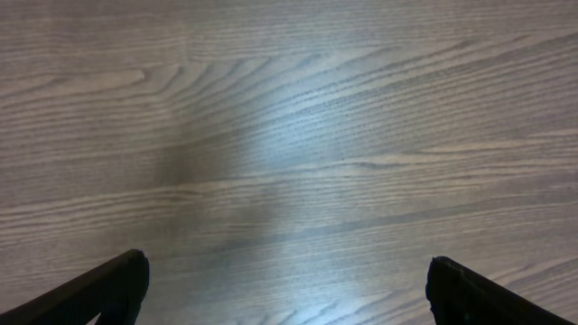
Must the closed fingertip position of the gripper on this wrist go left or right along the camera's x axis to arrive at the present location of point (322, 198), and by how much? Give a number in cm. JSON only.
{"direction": "right", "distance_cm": 3.8}

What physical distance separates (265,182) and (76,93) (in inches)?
8.28

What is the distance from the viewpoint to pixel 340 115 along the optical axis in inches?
12.84

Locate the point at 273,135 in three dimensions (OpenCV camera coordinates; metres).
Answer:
(-0.018, -0.030, 0.318)

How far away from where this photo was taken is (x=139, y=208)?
0.306 metres

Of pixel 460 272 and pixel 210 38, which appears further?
pixel 210 38

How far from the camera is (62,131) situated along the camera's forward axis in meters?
0.292

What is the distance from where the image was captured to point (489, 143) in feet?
1.152

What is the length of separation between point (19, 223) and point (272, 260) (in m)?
0.260

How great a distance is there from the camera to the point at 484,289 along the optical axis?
2.77 inches

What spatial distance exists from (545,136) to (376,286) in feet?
0.918

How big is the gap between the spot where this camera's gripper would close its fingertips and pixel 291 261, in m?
0.246

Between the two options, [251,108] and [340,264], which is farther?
[340,264]

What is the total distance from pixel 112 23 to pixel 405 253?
1.324 ft

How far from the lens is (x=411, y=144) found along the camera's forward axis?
0.339 m

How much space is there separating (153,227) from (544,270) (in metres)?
0.479

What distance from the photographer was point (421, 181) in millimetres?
343

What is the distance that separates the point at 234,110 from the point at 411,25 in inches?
8.71

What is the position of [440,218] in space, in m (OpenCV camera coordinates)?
(0.180, 0.065, 0.349)

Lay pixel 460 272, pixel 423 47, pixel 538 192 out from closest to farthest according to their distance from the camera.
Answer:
pixel 460 272, pixel 423 47, pixel 538 192

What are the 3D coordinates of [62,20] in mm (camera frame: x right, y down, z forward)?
(-224, -141, 286)

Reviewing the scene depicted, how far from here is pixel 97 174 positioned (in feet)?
0.981

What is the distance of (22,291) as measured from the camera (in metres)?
0.296

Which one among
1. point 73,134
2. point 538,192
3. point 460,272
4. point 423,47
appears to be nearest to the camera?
point 460,272

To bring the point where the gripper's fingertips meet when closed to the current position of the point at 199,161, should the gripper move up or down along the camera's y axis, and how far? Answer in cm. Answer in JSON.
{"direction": "up", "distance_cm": 3.6}

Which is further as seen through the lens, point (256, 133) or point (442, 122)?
point (442, 122)

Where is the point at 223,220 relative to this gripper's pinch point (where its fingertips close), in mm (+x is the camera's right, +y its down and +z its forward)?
(-71, 28, 222)
